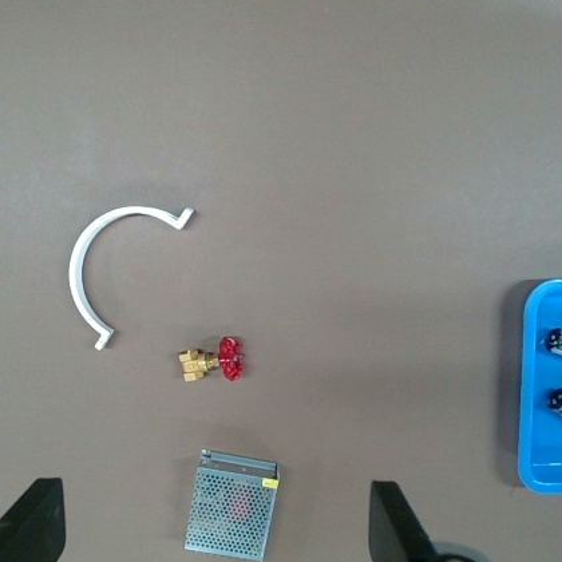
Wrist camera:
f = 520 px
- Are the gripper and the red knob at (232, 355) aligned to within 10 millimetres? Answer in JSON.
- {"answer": false}
